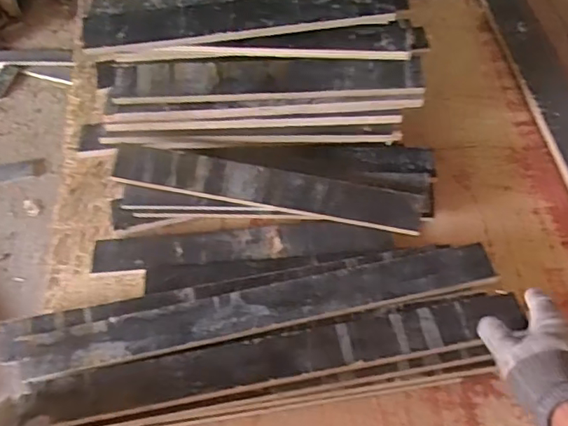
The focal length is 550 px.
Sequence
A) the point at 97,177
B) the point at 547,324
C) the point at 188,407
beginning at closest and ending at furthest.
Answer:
the point at 547,324, the point at 188,407, the point at 97,177

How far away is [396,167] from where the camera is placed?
2.279 feet

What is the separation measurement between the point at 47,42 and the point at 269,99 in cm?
169.5

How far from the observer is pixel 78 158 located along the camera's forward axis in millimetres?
794

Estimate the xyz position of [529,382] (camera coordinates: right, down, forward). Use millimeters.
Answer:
(205, 141, 453)

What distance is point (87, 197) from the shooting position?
0.76 meters

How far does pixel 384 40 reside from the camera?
26.19 inches

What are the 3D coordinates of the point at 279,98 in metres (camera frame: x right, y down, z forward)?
(-0.005, -0.141, 0.675)

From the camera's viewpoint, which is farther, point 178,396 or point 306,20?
point 306,20

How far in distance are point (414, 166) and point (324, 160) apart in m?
0.12

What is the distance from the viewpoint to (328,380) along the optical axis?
22.22 inches

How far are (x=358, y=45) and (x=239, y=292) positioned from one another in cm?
32.8

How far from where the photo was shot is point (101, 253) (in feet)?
2.27

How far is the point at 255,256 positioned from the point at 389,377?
0.710 feet

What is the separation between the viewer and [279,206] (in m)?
0.67

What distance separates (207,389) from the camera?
1.817 feet

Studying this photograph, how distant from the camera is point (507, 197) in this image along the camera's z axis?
0.74 metres

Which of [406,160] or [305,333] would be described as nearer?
[305,333]

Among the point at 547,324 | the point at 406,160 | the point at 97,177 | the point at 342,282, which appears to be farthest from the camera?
the point at 97,177

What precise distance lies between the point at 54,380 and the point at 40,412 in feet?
0.11

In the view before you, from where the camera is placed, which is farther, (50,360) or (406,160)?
(406,160)

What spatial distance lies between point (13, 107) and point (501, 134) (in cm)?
158.4

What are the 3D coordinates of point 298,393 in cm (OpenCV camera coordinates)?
(1.5, 18.7, 56.7)
